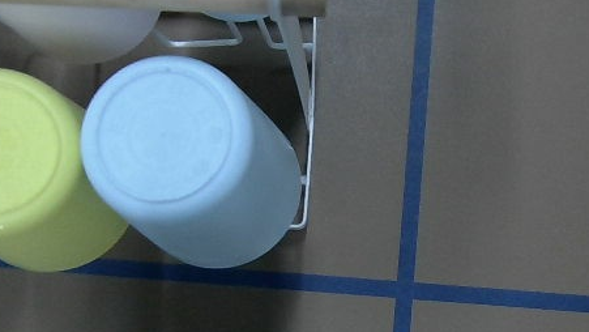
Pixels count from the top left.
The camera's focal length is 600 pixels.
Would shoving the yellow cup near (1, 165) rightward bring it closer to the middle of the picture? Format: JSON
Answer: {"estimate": "yes"}
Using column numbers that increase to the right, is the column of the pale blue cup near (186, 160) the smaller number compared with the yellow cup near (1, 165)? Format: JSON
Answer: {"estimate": "no"}
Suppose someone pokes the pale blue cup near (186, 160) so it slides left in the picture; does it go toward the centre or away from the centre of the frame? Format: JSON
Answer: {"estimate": "away from the centre"}
